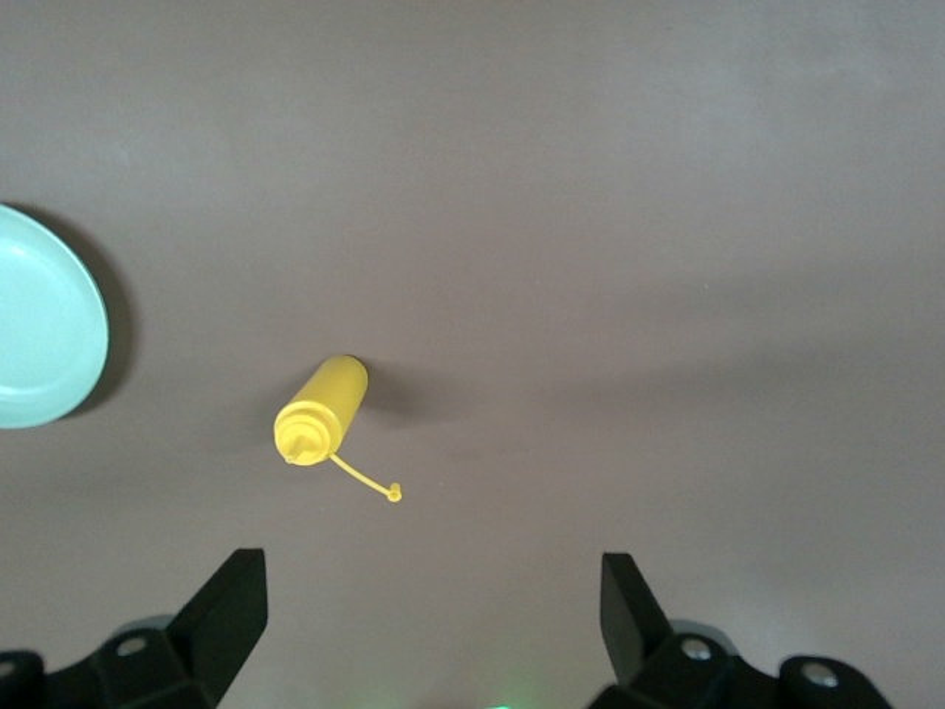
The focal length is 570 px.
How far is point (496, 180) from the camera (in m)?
0.495
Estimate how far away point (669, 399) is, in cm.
55.6
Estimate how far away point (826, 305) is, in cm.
53.7
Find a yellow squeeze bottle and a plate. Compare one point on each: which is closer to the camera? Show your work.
Yellow squeeze bottle: at (310, 429), depth: about 39.6 cm
Plate: at (53, 321), depth: about 50.6 cm
Comparison: 39.6 < 50.6
Closer: yellow squeeze bottle
